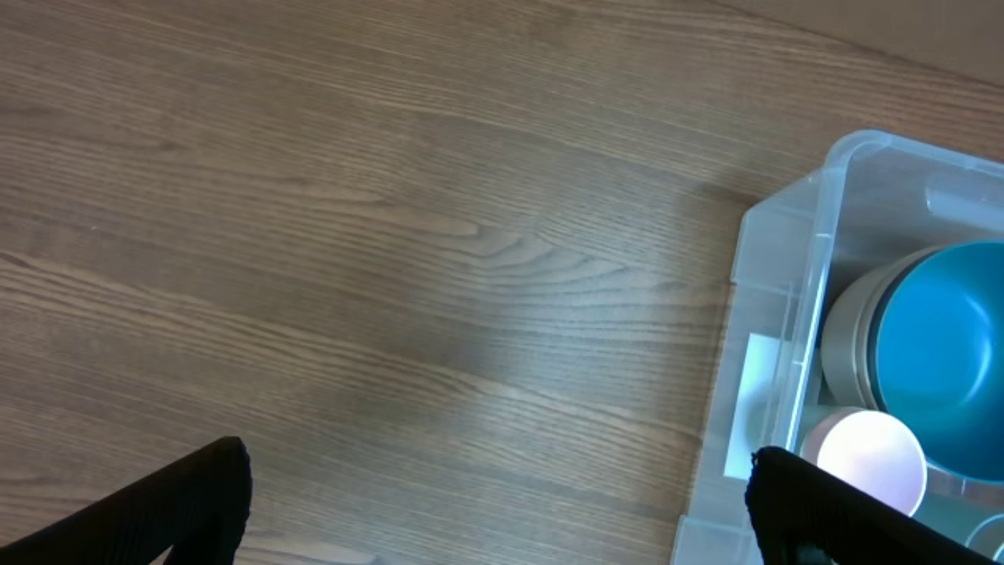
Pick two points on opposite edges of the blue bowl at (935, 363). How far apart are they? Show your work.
Actual size ~ 15.9 cm
Edges: (937, 253), (937, 463)
Apparent size = 463 - 253 = 210 px
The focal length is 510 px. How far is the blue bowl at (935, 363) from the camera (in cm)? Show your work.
Depth = focal length * actual size / apparent size = 510 * 15.9 / 210 = 38.6 cm
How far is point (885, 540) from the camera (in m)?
0.063
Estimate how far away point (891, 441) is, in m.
0.334
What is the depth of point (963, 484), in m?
0.401
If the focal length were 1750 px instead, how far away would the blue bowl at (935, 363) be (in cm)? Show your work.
Depth = focal length * actual size / apparent size = 1750 * 15.9 / 210 = 132.5 cm
